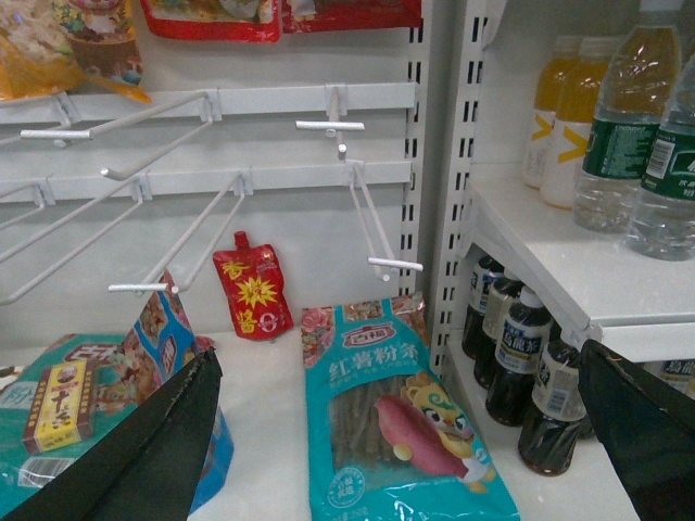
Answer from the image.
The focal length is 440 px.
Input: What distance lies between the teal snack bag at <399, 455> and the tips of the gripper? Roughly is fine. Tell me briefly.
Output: 40 cm in a straight line.
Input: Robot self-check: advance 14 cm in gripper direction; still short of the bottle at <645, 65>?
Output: yes
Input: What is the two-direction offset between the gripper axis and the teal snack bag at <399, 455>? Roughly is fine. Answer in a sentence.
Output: Go 4 cm to the right and 33 cm down.
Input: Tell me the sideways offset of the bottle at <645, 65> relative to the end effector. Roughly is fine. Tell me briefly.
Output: Roughly 25 cm to the right.
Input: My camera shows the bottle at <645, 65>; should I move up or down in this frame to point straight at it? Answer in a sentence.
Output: Go up.
